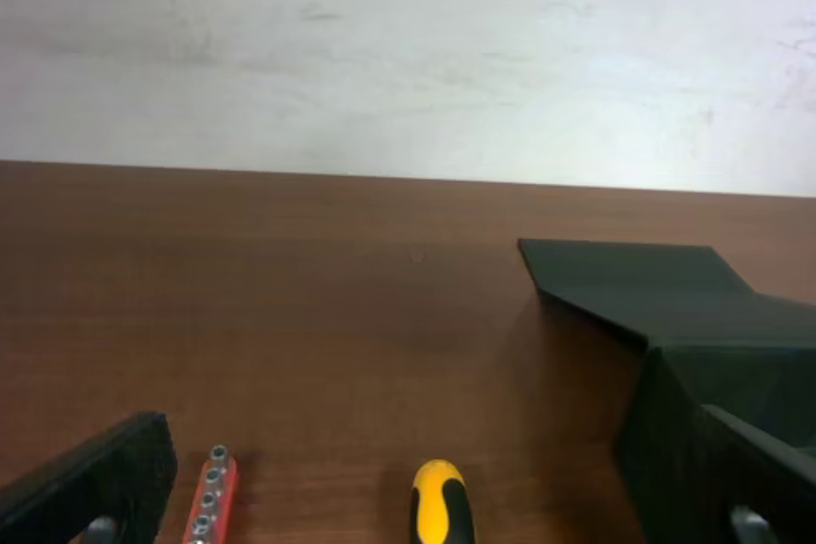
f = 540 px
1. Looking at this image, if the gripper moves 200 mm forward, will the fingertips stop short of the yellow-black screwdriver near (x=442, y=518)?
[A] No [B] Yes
A
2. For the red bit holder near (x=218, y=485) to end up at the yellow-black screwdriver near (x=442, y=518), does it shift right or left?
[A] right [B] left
A
